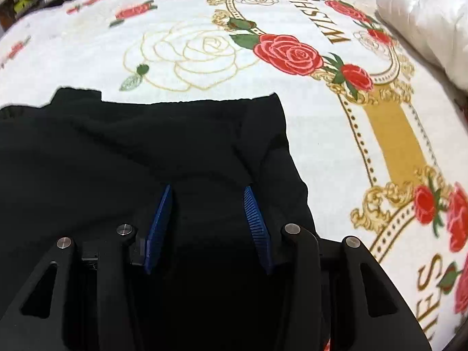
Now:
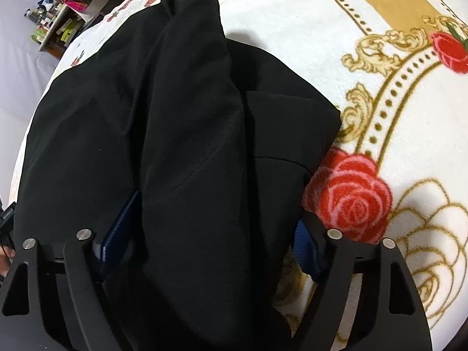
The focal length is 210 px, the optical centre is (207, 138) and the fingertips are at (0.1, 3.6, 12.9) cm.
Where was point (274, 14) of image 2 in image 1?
[297, 132]
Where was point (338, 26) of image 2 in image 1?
[353, 171]
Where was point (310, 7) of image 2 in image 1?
[332, 137]
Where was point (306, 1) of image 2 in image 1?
[329, 127]
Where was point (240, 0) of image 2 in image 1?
[258, 87]
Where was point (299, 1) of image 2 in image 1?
[323, 124]
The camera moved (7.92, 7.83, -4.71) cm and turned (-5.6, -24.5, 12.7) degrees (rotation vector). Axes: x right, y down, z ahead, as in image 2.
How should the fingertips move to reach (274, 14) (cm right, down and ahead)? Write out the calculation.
Same point in image 1: (297, 132)
Lens distortion: large, but it mostly cancels out here
With the camera's turn undone = (297, 132) rotated by (5.6, 24.5, -12.7) degrees = (431, 65)
Shift in x = 431 - 274 = 157 px
Pixels from centre = 431 - 207 = 224 px
Depth = (focal length · move right - pixels from centre · move ahead) / shift = (210 · 7.92 - 224 · (-4.71)) / 157 = (1663.2 - (-1055.04)) / 157 = 2718.24 / 157 = 17.3 cm
Right of the camera ≈ 6.6 cm
Down from the camera ≈ -12.2 cm
Offset = (right, down, depth) - fingertips = (6.6, -12.2, 17.3) - (0.1, 3.6, 12.9) = (6.5, -15.8, 4.4) cm
Between the fingers? no
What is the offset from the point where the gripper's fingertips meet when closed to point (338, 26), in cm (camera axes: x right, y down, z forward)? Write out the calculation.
Same point in image 1: (353, 171)
Lens distortion: too large to triangulate
Depth by eye ≈ 13.5 cm
Right of the camera ≈ 11.3 cm
Down from the camera ≈ -9.6 cm
Offset = (right, down, depth) - fingertips = (11.3, -9.6, 13.5) - (0.1, 3.6, 12.9) = (11.2, -13.2, 0.6) cm
Between the fingers? no
